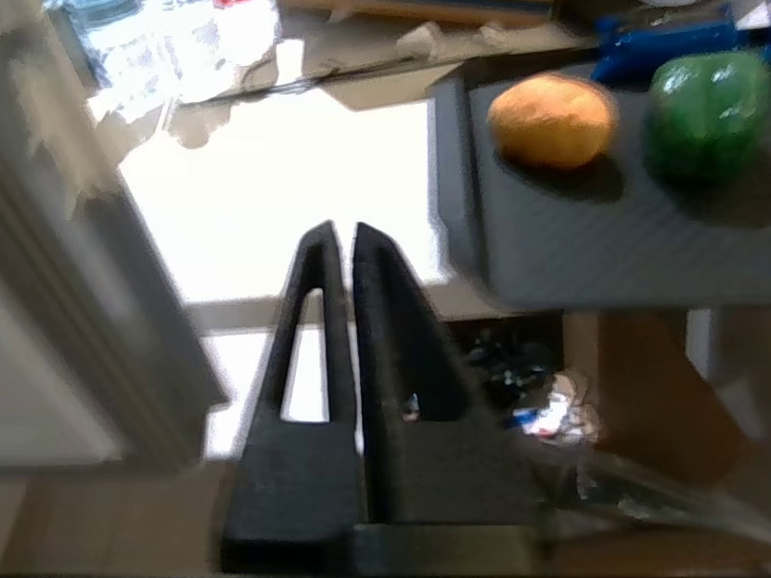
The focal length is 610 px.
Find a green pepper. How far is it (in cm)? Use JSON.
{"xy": [712, 88], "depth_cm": 40.0}
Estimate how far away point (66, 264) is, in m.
0.286
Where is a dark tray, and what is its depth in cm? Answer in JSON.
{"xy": [592, 239], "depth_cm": 41.1}
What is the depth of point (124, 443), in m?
0.361
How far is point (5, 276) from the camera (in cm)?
27.8
